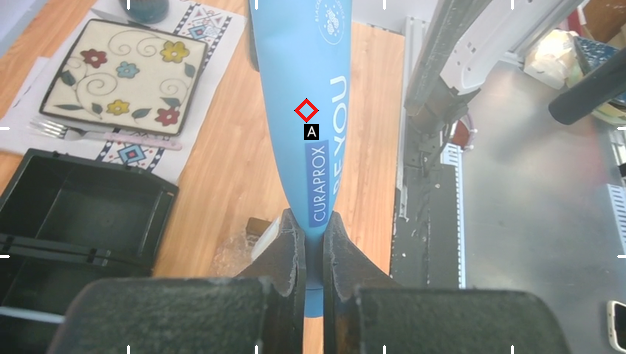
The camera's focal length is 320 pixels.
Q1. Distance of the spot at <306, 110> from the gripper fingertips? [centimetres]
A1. about 6.8 cm

